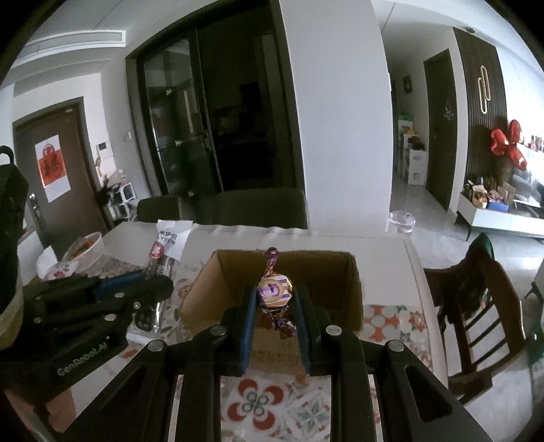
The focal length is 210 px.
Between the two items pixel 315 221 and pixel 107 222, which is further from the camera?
pixel 107 222

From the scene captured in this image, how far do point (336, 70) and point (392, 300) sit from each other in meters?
1.225

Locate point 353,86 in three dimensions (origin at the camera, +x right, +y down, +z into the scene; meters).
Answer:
(0.456, -0.860, 0.940)

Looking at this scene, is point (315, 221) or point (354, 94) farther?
point (315, 221)

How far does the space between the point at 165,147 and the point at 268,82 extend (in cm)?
110.4

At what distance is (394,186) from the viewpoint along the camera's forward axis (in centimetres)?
285.3

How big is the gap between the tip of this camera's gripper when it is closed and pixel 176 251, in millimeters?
88

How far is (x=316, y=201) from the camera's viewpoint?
4.612 ft

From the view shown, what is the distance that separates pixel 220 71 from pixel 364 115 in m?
1.110

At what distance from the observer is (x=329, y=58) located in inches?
34.52

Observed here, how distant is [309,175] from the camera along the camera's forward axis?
1320 mm

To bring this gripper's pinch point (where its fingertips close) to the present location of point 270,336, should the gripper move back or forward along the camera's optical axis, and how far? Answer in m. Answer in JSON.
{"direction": "forward", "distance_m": 0.081}

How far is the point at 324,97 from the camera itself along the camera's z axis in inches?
40.27

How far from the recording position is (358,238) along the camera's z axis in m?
0.581

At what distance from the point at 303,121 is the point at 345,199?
0.576m

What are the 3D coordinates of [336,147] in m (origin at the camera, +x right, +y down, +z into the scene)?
(0.378, -0.534, 1.175)

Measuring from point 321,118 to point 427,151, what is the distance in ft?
8.266

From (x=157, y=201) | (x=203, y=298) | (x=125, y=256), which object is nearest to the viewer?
(x=203, y=298)

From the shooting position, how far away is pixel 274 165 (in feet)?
5.069

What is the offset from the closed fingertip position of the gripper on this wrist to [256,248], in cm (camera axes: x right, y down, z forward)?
(-5.5, 0.5, 48.4)

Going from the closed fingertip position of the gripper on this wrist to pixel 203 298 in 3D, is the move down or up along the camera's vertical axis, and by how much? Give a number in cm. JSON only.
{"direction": "down", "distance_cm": 6.2}

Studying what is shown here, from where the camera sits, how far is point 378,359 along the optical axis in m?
0.061

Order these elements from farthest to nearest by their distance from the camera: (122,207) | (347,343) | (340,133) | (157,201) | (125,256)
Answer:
(122,207)
(340,133)
(157,201)
(125,256)
(347,343)

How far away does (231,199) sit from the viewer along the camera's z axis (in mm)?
761

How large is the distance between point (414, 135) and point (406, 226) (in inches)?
92.26

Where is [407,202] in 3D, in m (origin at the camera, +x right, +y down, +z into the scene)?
(1.747, -0.424, 2.349)

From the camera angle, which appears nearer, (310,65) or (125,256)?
(125,256)
